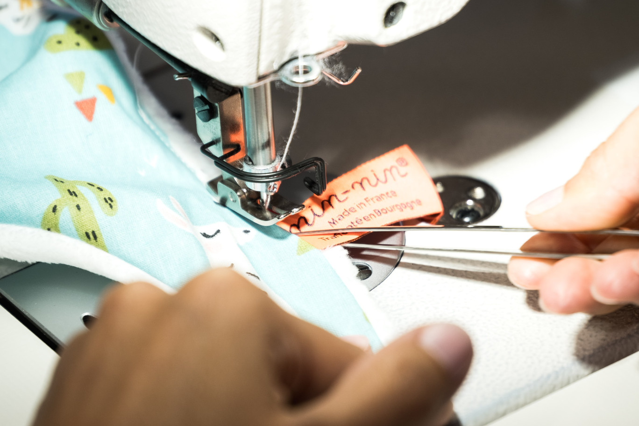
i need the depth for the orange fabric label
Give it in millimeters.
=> Roughly 225 mm
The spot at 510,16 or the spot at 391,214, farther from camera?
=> The spot at 510,16
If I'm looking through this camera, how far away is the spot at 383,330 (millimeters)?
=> Roughly 195 mm
